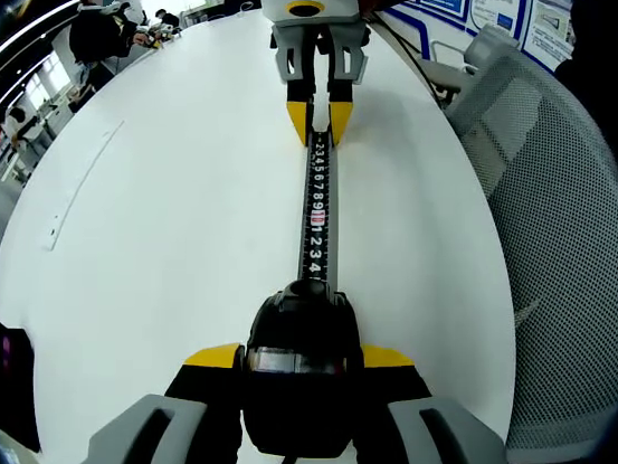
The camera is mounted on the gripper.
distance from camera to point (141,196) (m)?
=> about 0.225 m
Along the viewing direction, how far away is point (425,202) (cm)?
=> about 19.9 cm
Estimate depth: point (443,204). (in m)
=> about 0.198 m
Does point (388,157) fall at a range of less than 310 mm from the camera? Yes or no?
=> yes
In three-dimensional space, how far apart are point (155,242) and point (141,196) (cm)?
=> about 7.8 cm
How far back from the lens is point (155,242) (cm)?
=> about 19.4 cm
